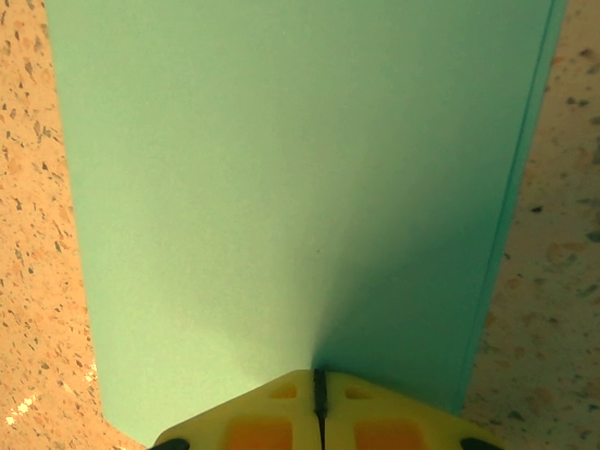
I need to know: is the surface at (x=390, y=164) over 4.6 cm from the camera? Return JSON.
{"value": true}
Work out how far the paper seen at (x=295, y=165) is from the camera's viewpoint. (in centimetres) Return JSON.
{"value_cm": 7.9}
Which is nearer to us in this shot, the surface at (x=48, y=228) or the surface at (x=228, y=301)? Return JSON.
{"value": "surface at (x=228, y=301)"}
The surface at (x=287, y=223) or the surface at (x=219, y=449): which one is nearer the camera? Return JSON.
{"value": "surface at (x=219, y=449)"}
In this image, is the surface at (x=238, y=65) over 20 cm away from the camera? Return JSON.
{"value": false}
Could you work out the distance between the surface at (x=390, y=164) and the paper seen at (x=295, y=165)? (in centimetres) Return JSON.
{"value_cm": 1.8}
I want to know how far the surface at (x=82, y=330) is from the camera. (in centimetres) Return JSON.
{"value_cm": 13.0}
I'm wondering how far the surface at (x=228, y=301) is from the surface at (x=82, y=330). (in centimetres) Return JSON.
{"value_cm": 6.1}
